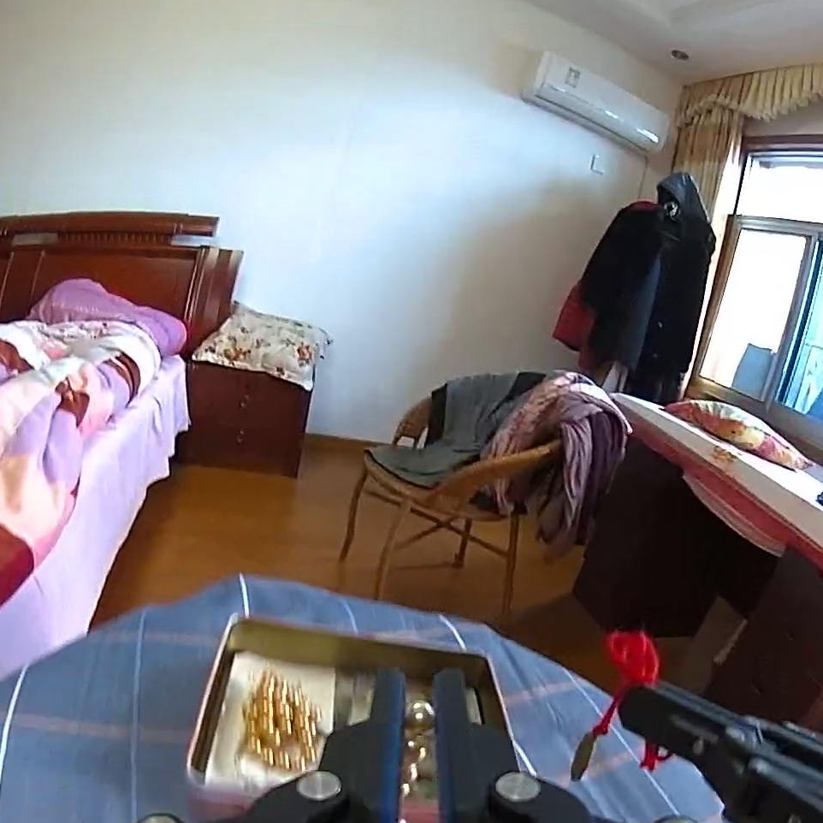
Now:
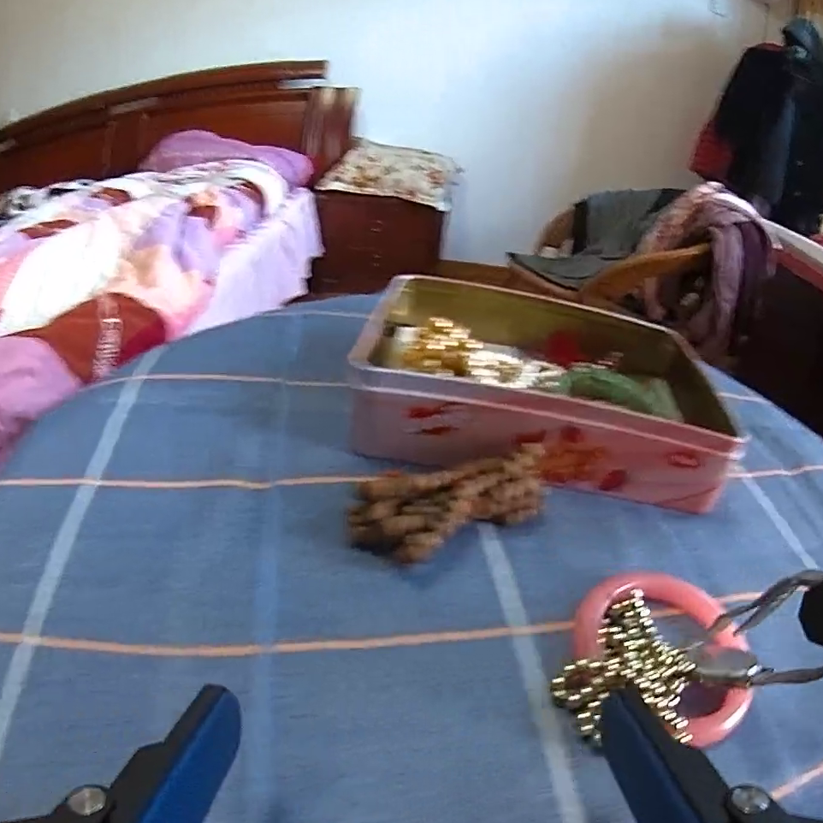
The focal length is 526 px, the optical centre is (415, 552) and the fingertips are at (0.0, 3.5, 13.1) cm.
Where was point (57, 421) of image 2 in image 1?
out of view
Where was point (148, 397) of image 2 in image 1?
[17, 746]
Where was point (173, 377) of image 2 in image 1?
[37, 723]
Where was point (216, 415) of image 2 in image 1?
[74, 773]
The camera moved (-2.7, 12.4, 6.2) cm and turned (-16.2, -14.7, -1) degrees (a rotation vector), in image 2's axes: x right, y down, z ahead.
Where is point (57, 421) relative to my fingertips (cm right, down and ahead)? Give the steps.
Same point in image 1: out of view, so can't triangulate
Depth by eye ≈ 23.7 cm
Right of the camera ≈ -20.0 cm
Down from the camera ≈ -7.3 cm
From the fingertips = (right, down, depth) - fingertips = (-20.0, -7.3, 23.7) - (0.0, 3.5, 13.1) = (-20.0, -10.8, 10.6) cm
Would the fingertips close on that exact spot? no
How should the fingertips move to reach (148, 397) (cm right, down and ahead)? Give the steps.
Same point in image 1: (17, 746)
Lens distortion: too large to triangulate
Depth by eye ≈ 26.0 cm
Right of the camera ≈ -15.1 cm
Down from the camera ≈ -8.8 cm
From the fingertips = (right, down, depth) - fingertips = (-15.1, -8.8, 26.0) - (0.0, 3.5, 13.1) = (-15.1, -12.3, 12.9) cm
Would the fingertips close on that exact spot? no
